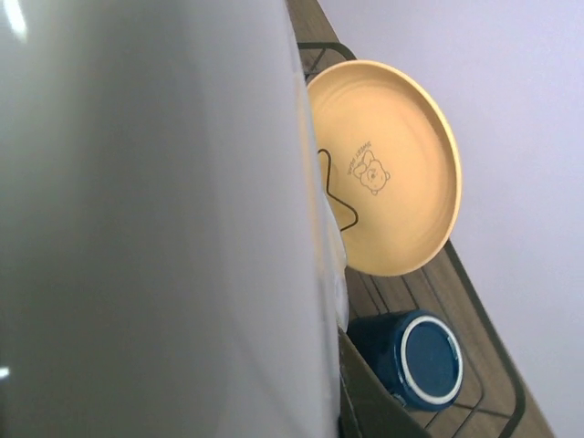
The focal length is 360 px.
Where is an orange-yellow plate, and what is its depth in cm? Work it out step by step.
Location: (384, 131)
Endpoints: (365, 61), (418, 267)
Apparent size = sqrt((418 - 365)^2 + (267 - 61)^2) = 213 px
Physical size ≈ 17.5 cm
Depth = focal length * physical size / apparent size = 360 * 17.5 / 213 = 29.6 cm
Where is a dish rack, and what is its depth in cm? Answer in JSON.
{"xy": [487, 410], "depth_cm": 46.4}
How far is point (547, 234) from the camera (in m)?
0.432
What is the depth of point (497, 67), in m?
0.411
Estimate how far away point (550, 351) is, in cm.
48.0
